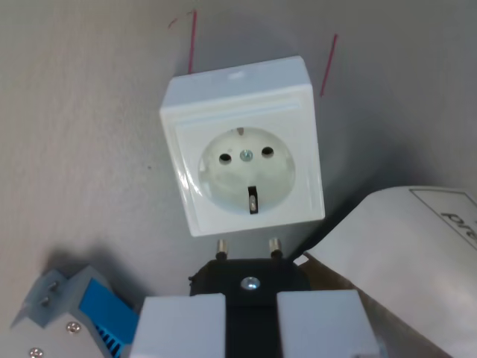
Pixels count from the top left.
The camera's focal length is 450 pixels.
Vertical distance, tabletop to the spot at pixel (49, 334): 0.04 m.
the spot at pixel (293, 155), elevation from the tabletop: 0.05 m.
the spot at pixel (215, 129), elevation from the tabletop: 0.05 m.
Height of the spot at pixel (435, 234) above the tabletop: 0.02 m.
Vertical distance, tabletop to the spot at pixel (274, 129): 0.05 m.
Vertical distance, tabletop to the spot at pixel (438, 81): 0.00 m.
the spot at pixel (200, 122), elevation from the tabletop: 0.05 m.
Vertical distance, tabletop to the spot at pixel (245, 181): 0.03 m.
